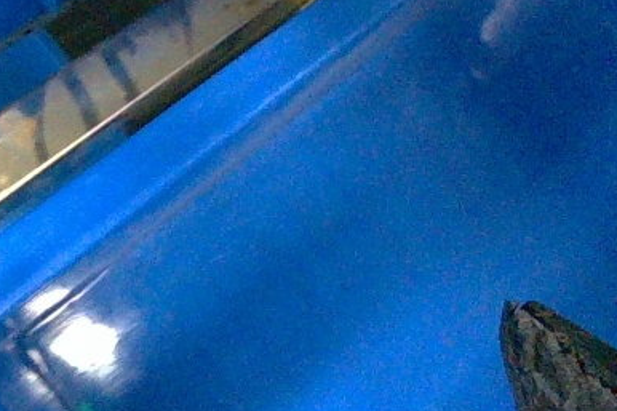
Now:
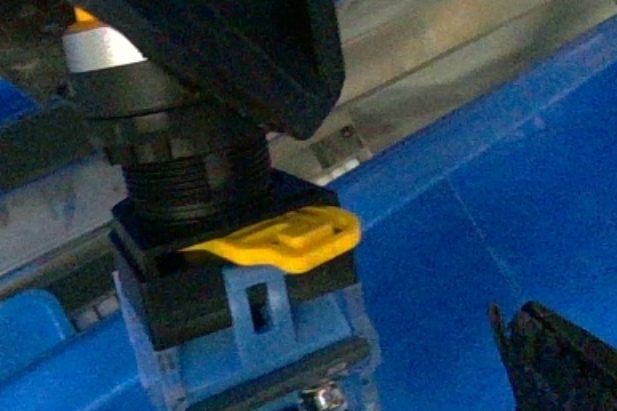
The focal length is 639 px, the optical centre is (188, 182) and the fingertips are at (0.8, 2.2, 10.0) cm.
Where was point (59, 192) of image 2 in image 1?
[175, 19]
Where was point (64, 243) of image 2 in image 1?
[191, 61]
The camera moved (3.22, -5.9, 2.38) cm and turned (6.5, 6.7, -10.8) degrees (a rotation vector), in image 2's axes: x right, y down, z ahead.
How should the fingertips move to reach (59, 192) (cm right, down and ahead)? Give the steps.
Match in image 1: (175, 19)
Lens distortion: small
Without the rotation = (175, 19) rotated by (-6.5, -6.7, 10.8) degrees = (125, 87)
Disparity in y = 87 - 192 = -105 px
Pixels from centre = 87 - 182 = -95 px
Depth = (focal length * move down - pixels from centre * move ahead) / disparity = (639 * (-5.9) - (-95) * 2.38) / (-105) = (-3770.1 - (-226.1)) / (-105) = -3544 / (-105) = 33.8 cm
Right of the camera = (x - centre x) * depth / focal length = (59 - 188) * 33.8 / 639 = -6.8 cm
Down from the camera = (y - centre y) * depth / focal length = (192 - 182) * 33.8 / 639 = 0.5 cm
Offset = (right, down, depth) - fingertips = (-6.8, 0.5, 33.8) - (0.8, 2.2, 10.0) = (-7.6, -1.7, 23.8) cm
Would the fingertips close on that exact spot? no
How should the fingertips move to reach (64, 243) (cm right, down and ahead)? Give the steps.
Match in image 1: (191, 61)
Lens distortion: small
Without the rotation = (191, 61) rotated by (-6.5, -6.7, 10.8) degrees = (133, 130)
Disparity in y = 130 - 243 = -113 px
Pixels from centre = 130 - 182 = -52 px
Depth = (focal length * move down - pixels from centre * move ahead) / disparity = (639 * (-5.9) - (-52) * 2.38) / (-113) = (-3770.1 - (-123.76)) / (-113) = -3646.34 / (-113) = 32.3 cm
Right of the camera = (x - centre x) * depth / focal length = (64 - 188) * 32.3 / 639 = -6.3 cm
Down from the camera = (y - centre y) * depth / focal length = (243 - 182) * 32.3 / 639 = 3.1 cm
Offset = (right, down, depth) - fingertips = (-6.3, 3.1, 32.3) - (0.8, 2.2, 10.0) = (-7.1, 0.9, 22.3) cm
Would the fingertips close on that exact spot? no
